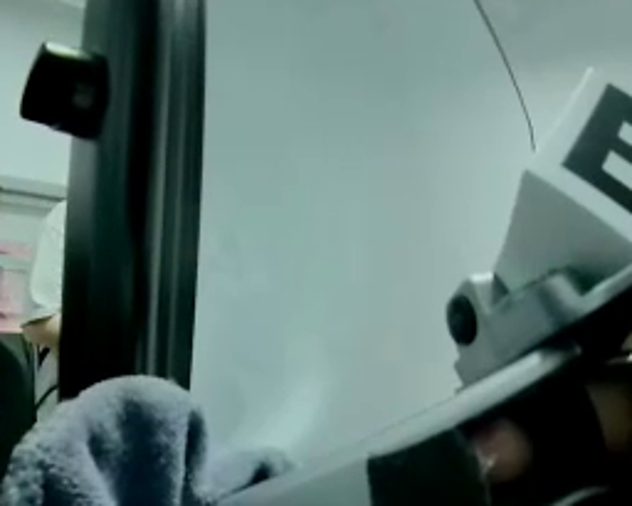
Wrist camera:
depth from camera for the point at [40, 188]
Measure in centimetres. About 161.3 centimetres from the camera.
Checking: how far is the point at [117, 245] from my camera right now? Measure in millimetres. About 110 millimetres.
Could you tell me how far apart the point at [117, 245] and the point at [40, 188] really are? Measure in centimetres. Around 199.2 centimetres.
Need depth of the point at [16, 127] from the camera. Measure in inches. 58.8 inches, roughly.
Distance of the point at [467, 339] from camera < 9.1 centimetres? No
